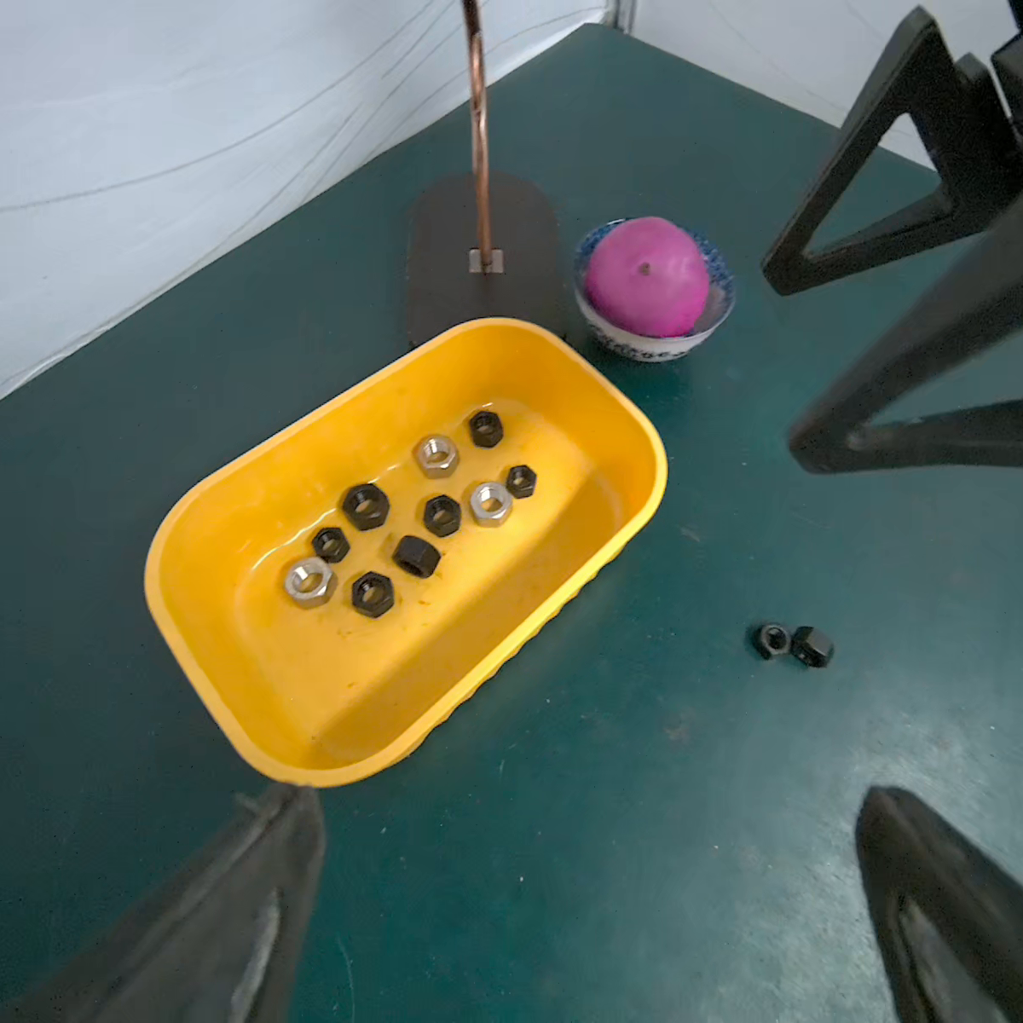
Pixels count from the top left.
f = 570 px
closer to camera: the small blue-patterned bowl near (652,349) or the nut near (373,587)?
nut
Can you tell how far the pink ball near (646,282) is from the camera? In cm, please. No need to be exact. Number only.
36
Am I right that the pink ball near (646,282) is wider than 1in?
Yes.
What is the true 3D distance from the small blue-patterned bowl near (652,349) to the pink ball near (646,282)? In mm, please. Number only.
41
